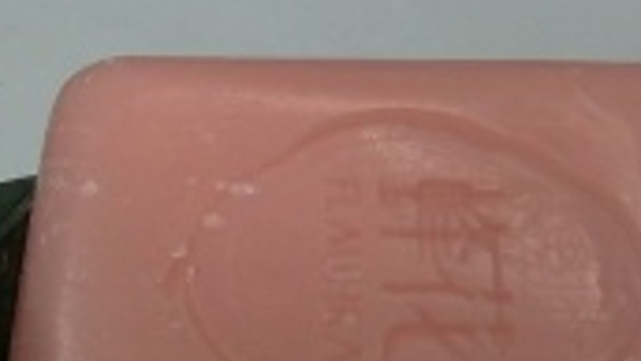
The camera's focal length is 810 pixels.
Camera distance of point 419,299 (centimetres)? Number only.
7.4
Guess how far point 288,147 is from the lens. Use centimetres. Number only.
8.1
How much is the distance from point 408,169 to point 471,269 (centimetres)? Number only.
1.2
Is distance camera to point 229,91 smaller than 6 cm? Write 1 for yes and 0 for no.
0
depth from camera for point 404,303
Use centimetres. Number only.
7.4
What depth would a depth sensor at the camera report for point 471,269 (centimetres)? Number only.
7.5
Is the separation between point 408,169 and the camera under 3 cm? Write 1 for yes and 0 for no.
0
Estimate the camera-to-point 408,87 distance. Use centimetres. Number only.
8.3
